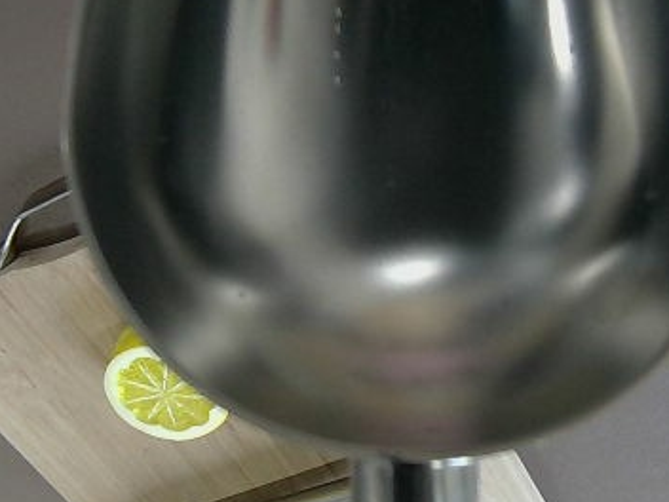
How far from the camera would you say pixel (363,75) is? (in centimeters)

11.8

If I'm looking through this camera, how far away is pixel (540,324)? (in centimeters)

11.5

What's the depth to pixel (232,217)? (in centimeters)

11.5

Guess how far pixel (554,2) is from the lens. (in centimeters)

12.4

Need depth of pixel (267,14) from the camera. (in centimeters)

12.0

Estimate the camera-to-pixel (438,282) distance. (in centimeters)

11.3

